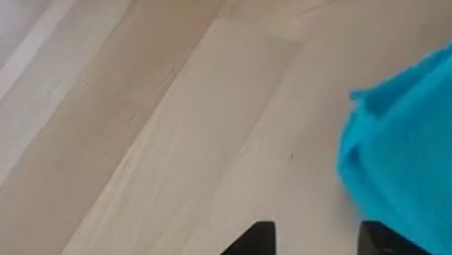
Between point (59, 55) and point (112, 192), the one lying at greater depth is point (59, 55).
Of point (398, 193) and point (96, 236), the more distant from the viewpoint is point (96, 236).
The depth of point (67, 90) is 0.259 m.
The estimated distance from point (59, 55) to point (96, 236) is 0.103 m.
